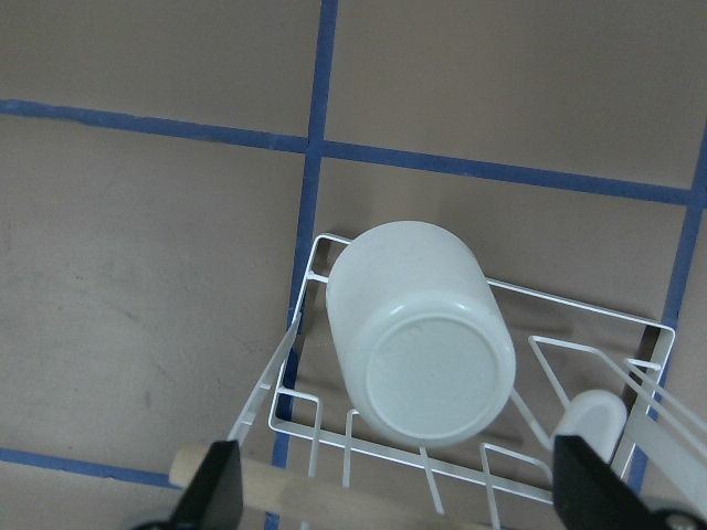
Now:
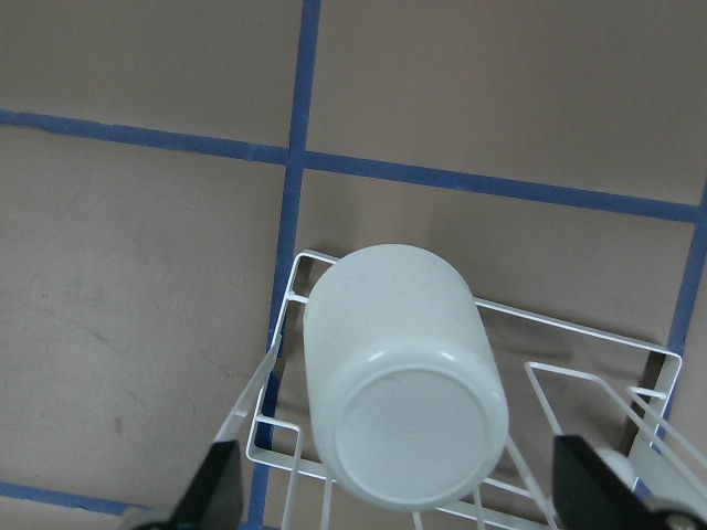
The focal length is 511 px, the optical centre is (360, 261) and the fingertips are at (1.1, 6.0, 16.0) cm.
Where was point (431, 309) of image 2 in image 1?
[446, 271]
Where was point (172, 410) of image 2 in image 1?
[199, 384]
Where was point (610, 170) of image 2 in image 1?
[607, 157]
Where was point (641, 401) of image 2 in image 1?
[638, 371]
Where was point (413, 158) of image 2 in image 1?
[424, 147]
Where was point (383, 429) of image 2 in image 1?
[406, 373]
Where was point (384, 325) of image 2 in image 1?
[405, 283]
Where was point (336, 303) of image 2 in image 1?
[360, 269]
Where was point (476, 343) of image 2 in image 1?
[486, 299]
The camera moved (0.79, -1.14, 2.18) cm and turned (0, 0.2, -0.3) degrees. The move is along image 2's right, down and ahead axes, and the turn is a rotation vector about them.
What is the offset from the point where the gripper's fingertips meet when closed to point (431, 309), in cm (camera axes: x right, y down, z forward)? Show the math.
Same point in image 1: (446, 271)
Lens distortion: small
Corrected for the turn = (446, 271) rotated by (0, -0.2, 0.3) degrees = (444, 271)
Shift in y = 271 - 309 = -38 px
Pixels from centre = 271 - 261 = 10 px
Depth = (focal length * move down - pixels from centre * move ahead) / shift = (511 * (-1.14) - 10 * 2.18) / (-38) = (-582.54 - 21.8) / (-38) = -604.34 / (-38) = 15.9 cm
Right of the camera = (x - centre x) * depth / focal length = (431 - 360) * 15.9 / 511 = 2.2 cm
Down from the camera = (y - centre y) * depth / focal length = (309 - 261) * 15.9 / 511 = 1.5 cm
From the fingertips = (right, down, depth) - fingertips = (2.2, 1.5, 15.9) - (1.1, 6.0, 16.0) = (1.1, -4.5, -0.1) cm
Between the fingers? no
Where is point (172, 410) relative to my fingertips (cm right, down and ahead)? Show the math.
Same point in image 1: (199, 384)
Lens distortion: small
Corrected for the turn = (199, 384) rotated by (0, -0.2, 0.3) degrees = (196, 383)
Shift in y = 383 - 410 = -27 px
Pixels from centre = 383 - 261 = 122 px
Depth = (focal length * move down - pixels from centre * move ahead) / shift = (511 * (-1.14) - 122 * 2.18) / (-27) = (-582.54 - 265.96) / (-27) = -848.5 / (-27) = 31.4 cm
Right of the camera = (x - centre x) * depth / focal length = (172 - 360) * 31.4 / 511 = -11.6 cm
Down from the camera = (y - centre y) * depth / focal length = (410 - 261) * 31.4 / 511 = 9.2 cm
From the fingertips = (right, down, depth) - fingertips = (-11.6, 9.2, 31.4) - (1.1, 6.0, 16.0) = (-12.7, 3.2, 15.4) cm
Between the fingers? no
